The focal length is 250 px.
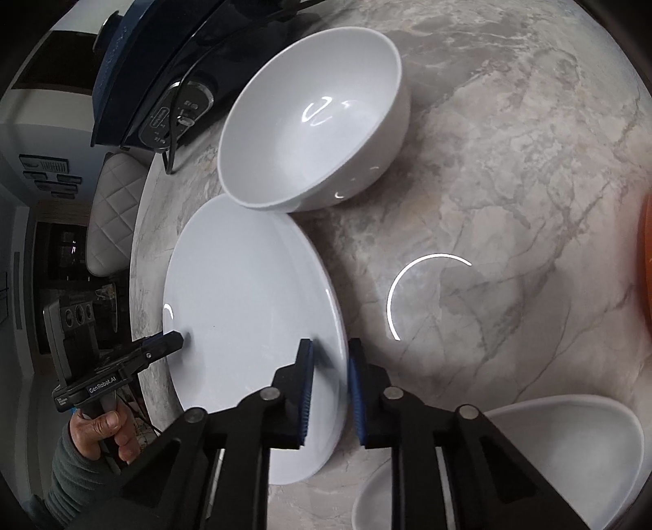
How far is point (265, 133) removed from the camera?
0.140 m

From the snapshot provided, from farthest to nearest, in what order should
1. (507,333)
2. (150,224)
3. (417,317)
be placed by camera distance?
(150,224), (417,317), (507,333)

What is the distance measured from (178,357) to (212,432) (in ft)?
0.709

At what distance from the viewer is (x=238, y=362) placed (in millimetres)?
183

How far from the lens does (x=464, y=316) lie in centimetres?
10.4

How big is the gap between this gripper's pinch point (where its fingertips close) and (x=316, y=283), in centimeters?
3.7

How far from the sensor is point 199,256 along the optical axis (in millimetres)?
203

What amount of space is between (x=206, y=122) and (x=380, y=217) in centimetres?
28.8

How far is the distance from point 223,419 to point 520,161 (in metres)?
0.170

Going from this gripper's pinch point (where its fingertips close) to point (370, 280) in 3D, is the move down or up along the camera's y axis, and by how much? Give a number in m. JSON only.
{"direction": "up", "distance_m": 0.038}

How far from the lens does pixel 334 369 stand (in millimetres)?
118

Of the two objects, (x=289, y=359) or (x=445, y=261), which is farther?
(x=289, y=359)

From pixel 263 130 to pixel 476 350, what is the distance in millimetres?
178

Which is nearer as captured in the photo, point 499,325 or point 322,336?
point 499,325

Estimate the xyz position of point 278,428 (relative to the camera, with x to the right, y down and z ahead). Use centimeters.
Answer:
(-1.5, 4.6, 6.8)

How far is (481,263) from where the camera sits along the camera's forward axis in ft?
0.327

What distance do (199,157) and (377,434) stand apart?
33.1 cm

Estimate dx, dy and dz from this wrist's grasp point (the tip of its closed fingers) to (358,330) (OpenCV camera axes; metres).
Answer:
(0.016, -0.011, 0.006)

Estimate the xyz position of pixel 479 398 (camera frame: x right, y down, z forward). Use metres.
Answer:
(0.074, 0.056, 0.097)

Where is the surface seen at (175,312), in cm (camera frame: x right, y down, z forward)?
(-16.9, 3.3, 24.0)

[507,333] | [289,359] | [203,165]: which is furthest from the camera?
[203,165]

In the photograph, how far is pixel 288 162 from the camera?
14.7cm

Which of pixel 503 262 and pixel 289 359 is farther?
pixel 289 359

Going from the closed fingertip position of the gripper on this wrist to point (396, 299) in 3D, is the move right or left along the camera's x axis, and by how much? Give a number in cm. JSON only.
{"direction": "right", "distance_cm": 3.4}

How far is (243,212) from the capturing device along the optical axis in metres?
0.161

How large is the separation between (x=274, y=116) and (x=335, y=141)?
0.155ft

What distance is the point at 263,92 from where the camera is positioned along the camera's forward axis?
0.125 meters
